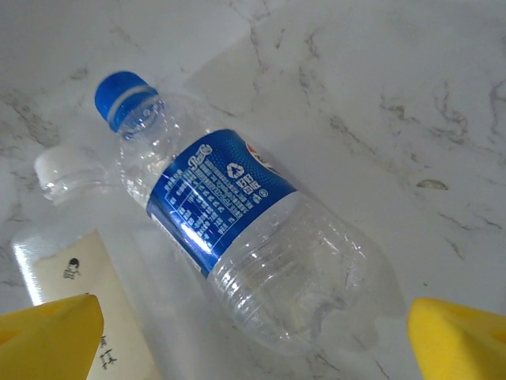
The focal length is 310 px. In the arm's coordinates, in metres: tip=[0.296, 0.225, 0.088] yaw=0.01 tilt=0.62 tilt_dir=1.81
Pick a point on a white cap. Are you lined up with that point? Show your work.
White cap: at (60, 161)
Where the gripper would land if it went straight down: (264, 300)
Error right in the image ≈ -0.101 m
Error up in the image ≈ 0.059 m
Image right, in the arm's axes = (cos(yaw), sin(yaw)) = (cos(0.01), sin(0.01)) = (1.000, 0.010)
Image up, in the arm's axes = (-sin(yaw), cos(yaw)) = (-0.010, 1.000)
Move = error right × image right + error up × image up = -0.101 × (1.000, 0.010) + 0.059 × (-0.010, 1.000) = (-0.102, 0.058) m
Goal = tip + move = (0.296, 0.225) + (-0.102, 0.058) = (0.194, 0.283) m
Length of the move = √((-0.102)² + 0.058²) = 0.117 m
Lined up (within 0.02 m)? 0.117 ≥ 0.02, so no
